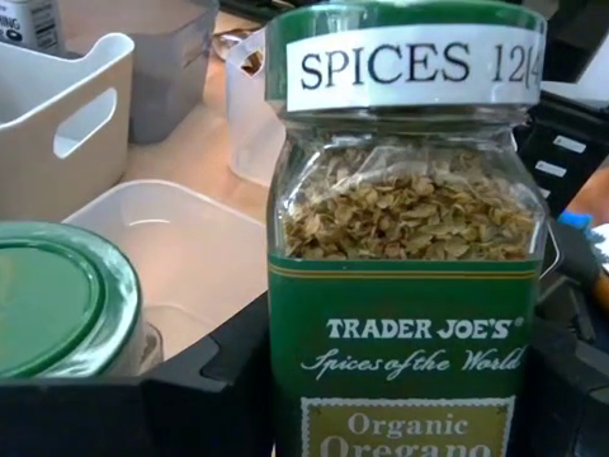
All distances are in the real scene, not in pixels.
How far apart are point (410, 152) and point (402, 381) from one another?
3.6 cm

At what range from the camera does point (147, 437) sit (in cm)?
4.0

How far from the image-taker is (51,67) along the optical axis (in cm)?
27.0

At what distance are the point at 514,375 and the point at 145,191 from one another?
252 mm

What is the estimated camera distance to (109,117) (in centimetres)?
23.0

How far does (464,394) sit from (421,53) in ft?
0.169

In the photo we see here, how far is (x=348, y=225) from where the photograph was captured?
6.2cm

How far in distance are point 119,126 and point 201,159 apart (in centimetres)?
7.6

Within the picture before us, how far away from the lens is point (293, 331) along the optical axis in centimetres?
6.5

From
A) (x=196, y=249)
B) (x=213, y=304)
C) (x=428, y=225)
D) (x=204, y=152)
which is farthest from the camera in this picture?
(x=204, y=152)

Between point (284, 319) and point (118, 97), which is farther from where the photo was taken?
point (118, 97)

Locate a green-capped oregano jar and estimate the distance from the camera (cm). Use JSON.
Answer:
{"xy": [405, 254], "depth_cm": 6.1}

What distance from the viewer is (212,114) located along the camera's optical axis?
1.216 feet

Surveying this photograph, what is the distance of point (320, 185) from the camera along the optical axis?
6.3 centimetres

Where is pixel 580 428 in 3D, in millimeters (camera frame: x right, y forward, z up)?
(41, 58, -30)

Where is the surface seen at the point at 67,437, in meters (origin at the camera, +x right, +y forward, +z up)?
(-0.021, 0.037, -0.019)

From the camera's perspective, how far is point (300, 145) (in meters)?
0.068

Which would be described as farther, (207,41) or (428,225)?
(207,41)
